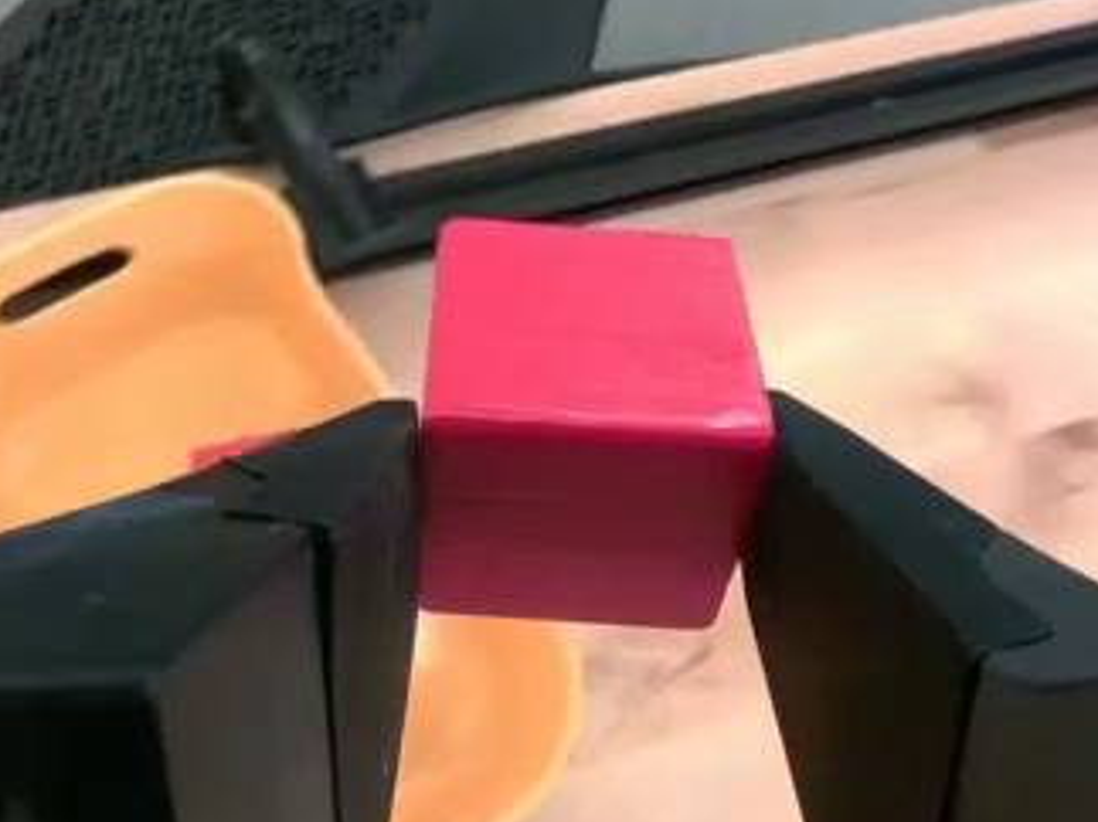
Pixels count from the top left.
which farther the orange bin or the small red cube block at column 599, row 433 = The orange bin.
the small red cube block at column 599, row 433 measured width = 3.0 centimetres.
